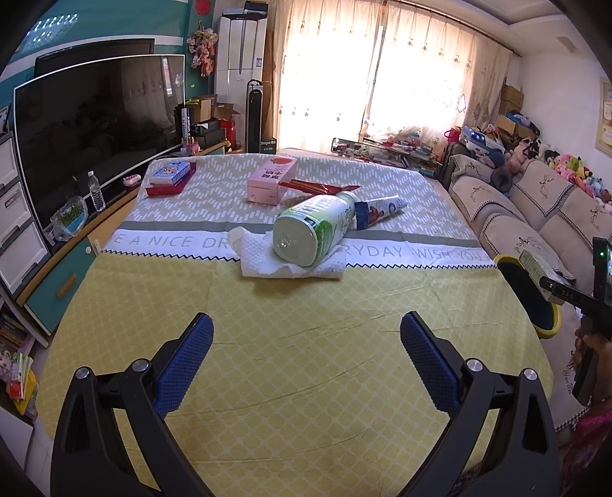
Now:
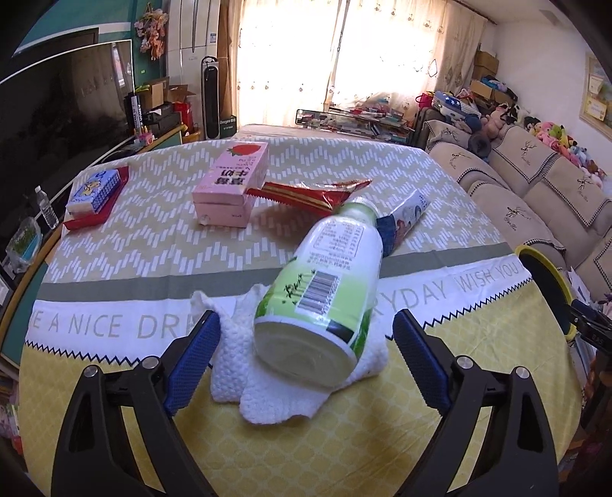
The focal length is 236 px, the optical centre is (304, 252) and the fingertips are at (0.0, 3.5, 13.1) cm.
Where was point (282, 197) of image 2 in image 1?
[299, 187]
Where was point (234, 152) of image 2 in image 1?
[274, 162]
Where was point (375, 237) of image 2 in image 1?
[344, 204]
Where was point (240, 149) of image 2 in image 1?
[279, 160]
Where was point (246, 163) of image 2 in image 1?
[281, 168]
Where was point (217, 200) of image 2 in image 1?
[261, 186]
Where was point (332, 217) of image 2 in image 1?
[324, 195]
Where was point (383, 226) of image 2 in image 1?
[359, 209]
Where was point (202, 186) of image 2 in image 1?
[254, 177]
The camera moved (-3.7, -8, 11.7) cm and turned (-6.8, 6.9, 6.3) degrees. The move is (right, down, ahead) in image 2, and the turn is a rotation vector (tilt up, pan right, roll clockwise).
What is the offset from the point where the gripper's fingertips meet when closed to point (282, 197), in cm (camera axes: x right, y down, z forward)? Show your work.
In image 1: (299, 187)
Lens distortion: small
Corrected for the turn = (299, 187) rotated by (6.8, -6.9, -6.3) degrees = (260, 157)
Disparity in y = 157 - 197 = -40 px
Pixels from centre = 157 - 252 = -95 px
Depth = (focal length · move down - pixels from centre · move ahead) / disparity = (236 · (-8) - (-95) · 11.7) / (-40) = (-1888 - (-1111.5)) / (-40) = -776.5 / (-40) = 19.4 cm
Right of the camera = (x - centre x) · depth / focal length = (282 - 304) · 19.4 / 236 = -1.8 cm
Down from the camera = (y - centre y) · depth / focal length = (197 - 252) · 19.4 / 236 = -4.5 cm
Offset = (right, down, depth) - fingertips = (-1.8, -4.5, 19.4) - (0.0, 3.5, 13.1) = (-1.8, -8.0, 6.3) cm
If I closed now, would that point be between the fingertips? no
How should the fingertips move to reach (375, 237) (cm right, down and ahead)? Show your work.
In image 1: (344, 204)
Lens distortion: small
Corrected for the turn = (344, 204) rotated by (6.8, -6.9, -6.3) degrees = (309, 172)
Disparity in x = 309 - 375 = -66 px
Pixels from centre = 309 - 304 = 5 px
Depth = (focal length · move right - pixels from centre · move ahead) / disparity = (236 · (-3.7) - 5 · 11.7) / (-66) = (-873.2 - 58.5) / (-66) = -931.7 / (-66) = 14.1 cm
Right of the camera ≈ 4.4 cm
Down from the camera ≈ -0.9 cm
Offset = (right, down, depth) - fingertips = (4.4, -0.9, 14.1) - (0.0, 3.5, 13.1) = (4.4, -4.4, 1.0) cm
If I closed now, would that point be between the fingertips? no
